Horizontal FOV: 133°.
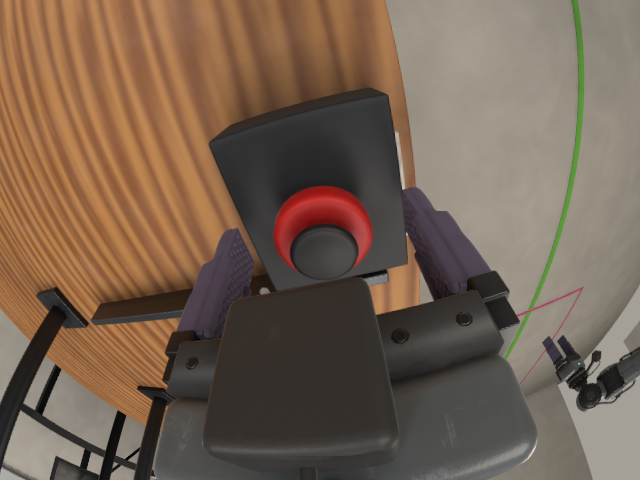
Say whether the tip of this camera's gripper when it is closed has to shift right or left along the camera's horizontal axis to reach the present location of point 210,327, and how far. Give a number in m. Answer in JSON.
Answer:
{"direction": "left", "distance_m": 0.045}

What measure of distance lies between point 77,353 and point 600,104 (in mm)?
2296

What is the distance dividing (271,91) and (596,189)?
1976mm

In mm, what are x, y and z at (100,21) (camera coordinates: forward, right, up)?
(121, -179, 178)

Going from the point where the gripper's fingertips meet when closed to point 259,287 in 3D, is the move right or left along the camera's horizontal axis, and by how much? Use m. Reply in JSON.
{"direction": "left", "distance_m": 0.061}

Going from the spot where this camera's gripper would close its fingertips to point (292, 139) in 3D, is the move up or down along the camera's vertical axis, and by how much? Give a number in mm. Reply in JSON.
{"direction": "up", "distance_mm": 51}

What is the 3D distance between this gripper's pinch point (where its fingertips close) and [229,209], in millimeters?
113

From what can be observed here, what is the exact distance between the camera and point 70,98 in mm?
154

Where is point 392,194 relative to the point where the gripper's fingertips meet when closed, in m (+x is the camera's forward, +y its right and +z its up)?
(0.015, 0.045, 0.023)

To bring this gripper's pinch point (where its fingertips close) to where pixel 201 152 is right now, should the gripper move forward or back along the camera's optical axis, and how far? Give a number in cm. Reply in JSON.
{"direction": "forward", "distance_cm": 4.3}

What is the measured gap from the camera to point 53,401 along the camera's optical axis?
1.61m

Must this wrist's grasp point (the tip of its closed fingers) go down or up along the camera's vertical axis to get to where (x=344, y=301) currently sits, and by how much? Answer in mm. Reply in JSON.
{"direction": "down", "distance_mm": 18}

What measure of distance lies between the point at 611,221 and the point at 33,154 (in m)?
2.69

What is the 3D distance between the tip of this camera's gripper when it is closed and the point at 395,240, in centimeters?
6.5

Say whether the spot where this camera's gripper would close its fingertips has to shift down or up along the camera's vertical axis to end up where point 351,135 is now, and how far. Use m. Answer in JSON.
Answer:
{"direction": "up", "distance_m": 0.053}

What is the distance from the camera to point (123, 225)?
237mm

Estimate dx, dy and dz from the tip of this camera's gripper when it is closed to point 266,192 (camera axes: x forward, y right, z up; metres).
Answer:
(0.012, -0.036, 0.023)

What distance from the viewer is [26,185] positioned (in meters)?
0.20

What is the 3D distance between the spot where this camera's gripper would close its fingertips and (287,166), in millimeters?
43

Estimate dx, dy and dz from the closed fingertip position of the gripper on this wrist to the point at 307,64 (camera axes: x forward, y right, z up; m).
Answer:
(0.008, -0.011, 0.116)
